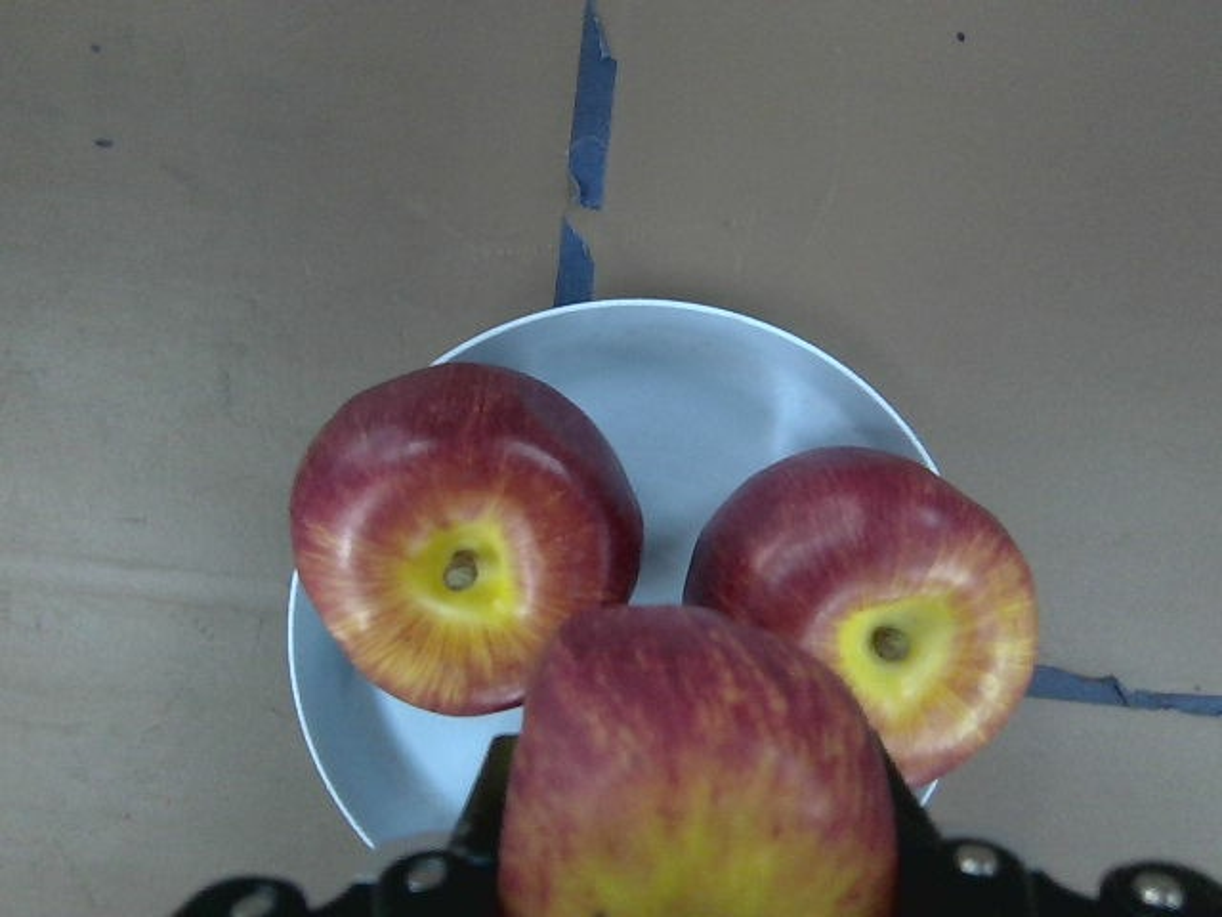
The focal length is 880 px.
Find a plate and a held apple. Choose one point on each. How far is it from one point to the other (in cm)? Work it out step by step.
Plate: at (709, 373), depth ~ 23.5 cm
Held apple: at (697, 801), depth ~ 10.6 cm
Offset in the image plane ~ 6.5 cm
Depth offset = 23.5 - 10.6 = 12.9 cm
Straight-line distance = sqrt(offset in the image plane**2 + depth offset**2) = sqrt(6.5**2 + 12.9**2) = 14.4 cm
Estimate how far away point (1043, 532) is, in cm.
25.3
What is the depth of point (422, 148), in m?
0.235
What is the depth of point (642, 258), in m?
0.240
